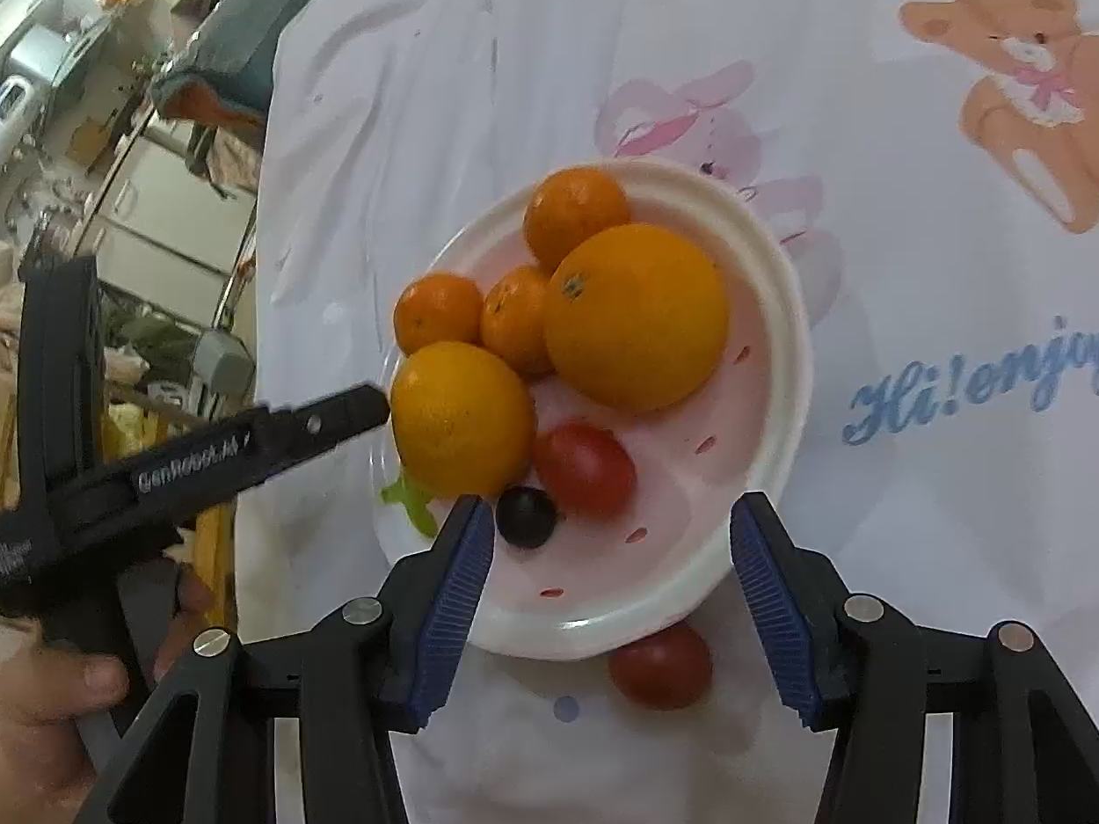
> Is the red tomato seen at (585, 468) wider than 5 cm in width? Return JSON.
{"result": false}
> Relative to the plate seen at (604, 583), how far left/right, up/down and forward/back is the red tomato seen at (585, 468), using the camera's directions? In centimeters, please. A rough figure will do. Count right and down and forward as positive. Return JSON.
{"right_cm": -1, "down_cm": -4, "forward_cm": 0}
